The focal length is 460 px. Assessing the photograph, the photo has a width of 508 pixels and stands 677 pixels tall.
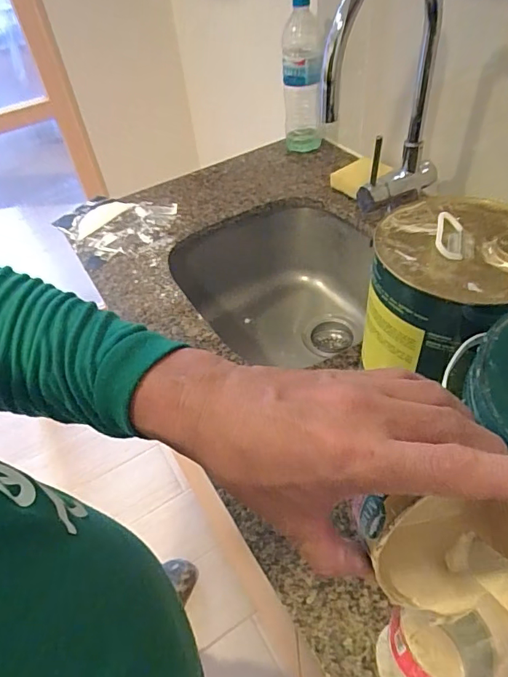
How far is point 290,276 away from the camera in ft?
3.289

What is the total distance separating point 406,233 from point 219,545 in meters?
1.160

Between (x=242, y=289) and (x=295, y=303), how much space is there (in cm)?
12.1

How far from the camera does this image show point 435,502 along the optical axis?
28.1cm

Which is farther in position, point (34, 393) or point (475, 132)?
point (475, 132)

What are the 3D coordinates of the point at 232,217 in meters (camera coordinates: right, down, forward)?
(-0.041, -0.229, 0.869)

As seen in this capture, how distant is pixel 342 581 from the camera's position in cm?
42.2

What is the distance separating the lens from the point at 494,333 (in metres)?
0.333

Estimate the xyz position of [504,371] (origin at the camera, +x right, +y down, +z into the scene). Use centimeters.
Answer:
(16.9, 2.2, 31.1)

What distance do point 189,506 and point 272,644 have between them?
43.9 centimetres

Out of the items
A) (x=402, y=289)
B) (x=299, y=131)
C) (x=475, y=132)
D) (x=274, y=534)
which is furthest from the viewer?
(x=299, y=131)

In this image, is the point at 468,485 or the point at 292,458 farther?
the point at 292,458

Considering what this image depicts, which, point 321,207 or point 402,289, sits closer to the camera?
point 402,289

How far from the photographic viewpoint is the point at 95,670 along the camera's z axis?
0.757 feet

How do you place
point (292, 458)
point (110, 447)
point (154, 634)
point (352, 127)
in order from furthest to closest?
1. point (110, 447)
2. point (352, 127)
3. point (154, 634)
4. point (292, 458)

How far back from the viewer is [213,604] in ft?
4.081

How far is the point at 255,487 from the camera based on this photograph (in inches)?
9.04

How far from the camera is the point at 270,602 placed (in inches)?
48.12

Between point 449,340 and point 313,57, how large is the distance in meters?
0.747

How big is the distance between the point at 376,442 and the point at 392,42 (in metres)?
0.890

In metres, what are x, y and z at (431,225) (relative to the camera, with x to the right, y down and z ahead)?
(0.171, -0.109, 0.445)

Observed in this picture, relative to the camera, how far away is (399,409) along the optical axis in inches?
8.97
